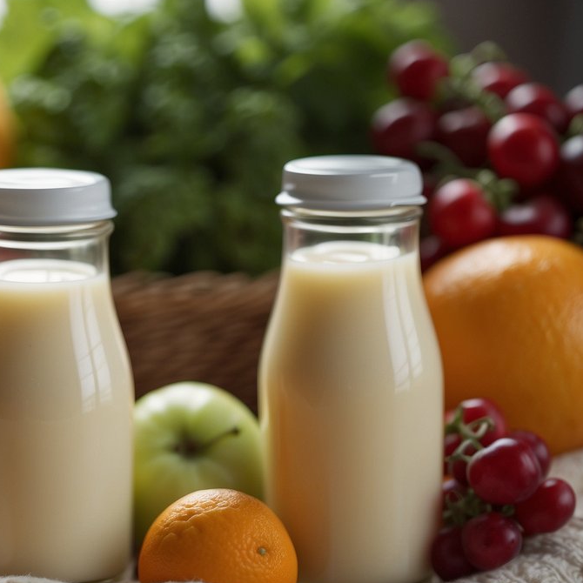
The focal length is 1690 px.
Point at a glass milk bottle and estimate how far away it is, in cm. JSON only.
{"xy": [354, 377], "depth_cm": 61.0}
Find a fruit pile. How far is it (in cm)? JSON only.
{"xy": [493, 491], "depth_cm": 61.5}
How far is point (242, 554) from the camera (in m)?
0.595
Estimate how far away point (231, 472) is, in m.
0.662
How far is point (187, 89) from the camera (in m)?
0.818
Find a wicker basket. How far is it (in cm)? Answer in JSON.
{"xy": [146, 318], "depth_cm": 76.8}
